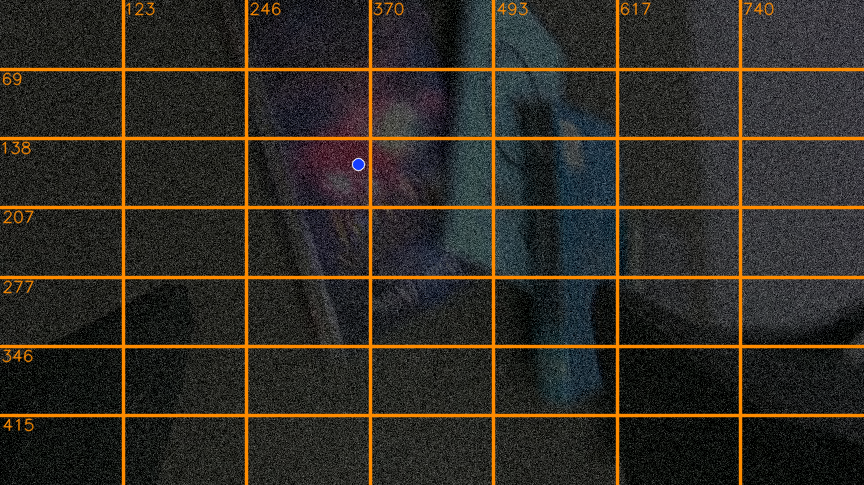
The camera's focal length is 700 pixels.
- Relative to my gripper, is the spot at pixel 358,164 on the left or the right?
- left
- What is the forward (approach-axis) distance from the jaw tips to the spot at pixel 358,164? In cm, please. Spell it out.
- twenty centimetres
